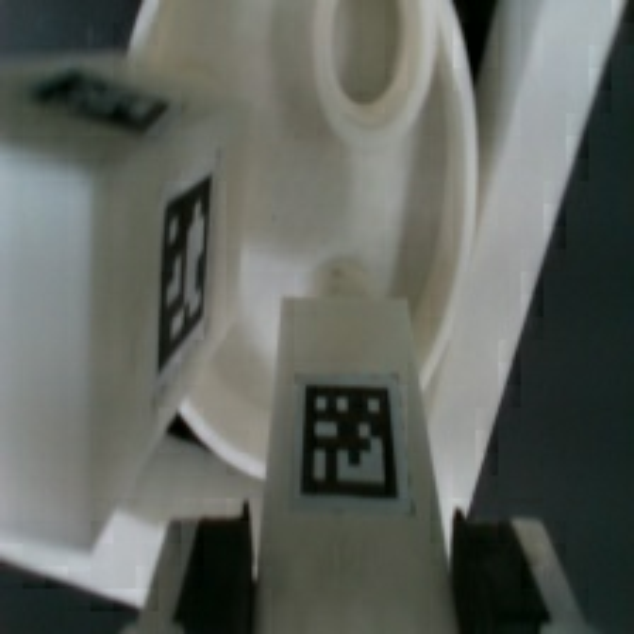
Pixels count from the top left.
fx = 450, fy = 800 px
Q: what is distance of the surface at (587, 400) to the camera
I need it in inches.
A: About 7.0 in
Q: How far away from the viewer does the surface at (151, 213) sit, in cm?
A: About 8.6 cm
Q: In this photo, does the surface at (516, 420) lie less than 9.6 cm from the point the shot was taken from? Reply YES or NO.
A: NO
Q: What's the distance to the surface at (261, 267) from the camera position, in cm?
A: About 15.4 cm
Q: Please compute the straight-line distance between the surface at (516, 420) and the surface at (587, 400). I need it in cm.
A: About 2.8 cm
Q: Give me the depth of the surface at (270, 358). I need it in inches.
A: About 6.3 in
